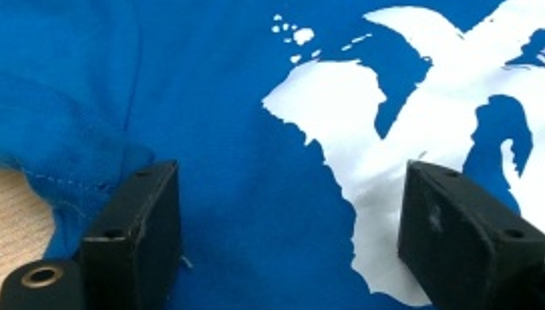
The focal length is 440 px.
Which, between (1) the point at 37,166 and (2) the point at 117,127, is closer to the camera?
(1) the point at 37,166

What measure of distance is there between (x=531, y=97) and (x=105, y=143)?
0.365ft

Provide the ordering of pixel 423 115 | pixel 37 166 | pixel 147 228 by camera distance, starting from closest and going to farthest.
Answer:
pixel 147 228, pixel 37 166, pixel 423 115

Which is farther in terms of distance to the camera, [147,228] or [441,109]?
[441,109]

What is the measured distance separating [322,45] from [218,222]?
0.068m

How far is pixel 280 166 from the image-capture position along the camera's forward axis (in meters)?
0.116

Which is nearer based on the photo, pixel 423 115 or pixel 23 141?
pixel 23 141

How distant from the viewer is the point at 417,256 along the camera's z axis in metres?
0.088

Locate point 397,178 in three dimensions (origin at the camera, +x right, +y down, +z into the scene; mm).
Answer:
(32, 6, 114)

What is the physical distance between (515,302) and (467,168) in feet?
0.178

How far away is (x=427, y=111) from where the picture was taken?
12.2cm

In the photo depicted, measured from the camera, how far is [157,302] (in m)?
0.074

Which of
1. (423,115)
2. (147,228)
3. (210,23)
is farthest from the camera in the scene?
(210,23)

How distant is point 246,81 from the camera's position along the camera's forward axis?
0.436 feet

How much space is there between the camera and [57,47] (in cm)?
13.8

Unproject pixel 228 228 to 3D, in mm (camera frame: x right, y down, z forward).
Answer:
(-11, 18, 109)

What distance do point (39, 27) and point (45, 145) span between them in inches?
2.58

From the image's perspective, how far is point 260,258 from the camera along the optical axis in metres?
0.105

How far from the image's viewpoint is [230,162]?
0.118 metres

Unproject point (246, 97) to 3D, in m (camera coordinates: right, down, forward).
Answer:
(-0.008, -0.017, 0.129)

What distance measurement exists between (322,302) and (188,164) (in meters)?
0.050

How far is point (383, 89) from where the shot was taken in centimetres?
12.7
